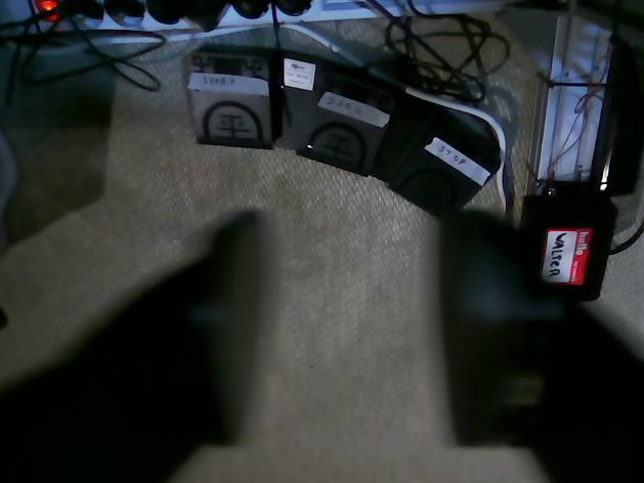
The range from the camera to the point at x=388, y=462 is 96 cm.
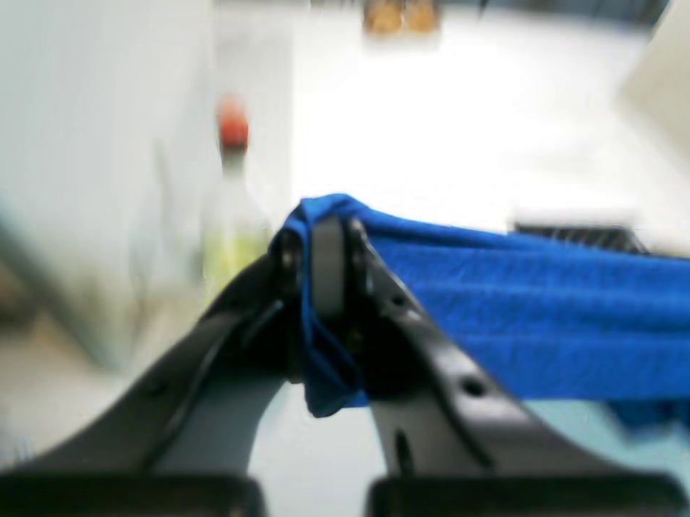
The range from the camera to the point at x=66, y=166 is 25 cm.
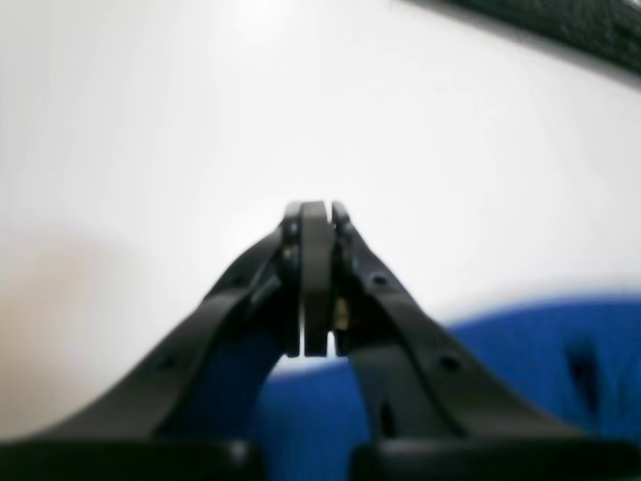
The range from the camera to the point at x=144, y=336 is 19 cm.
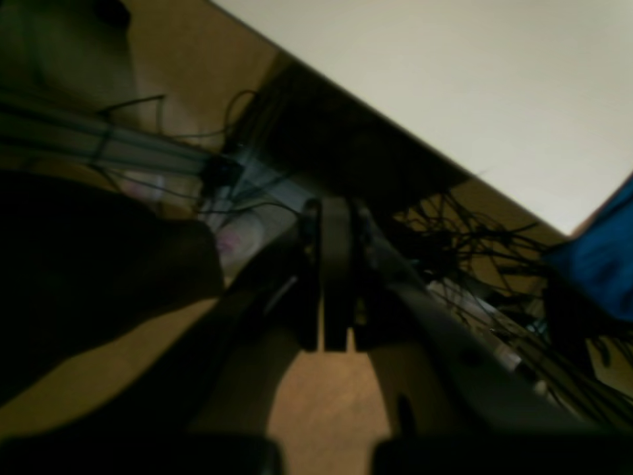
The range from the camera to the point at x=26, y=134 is 38 cm.
